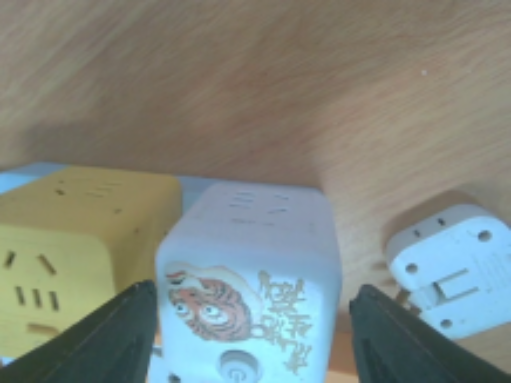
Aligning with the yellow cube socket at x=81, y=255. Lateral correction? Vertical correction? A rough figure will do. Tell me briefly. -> That's 5 centimeters left and 1 centimeter up.
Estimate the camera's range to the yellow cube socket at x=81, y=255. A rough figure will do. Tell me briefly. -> That's 9 centimeters.
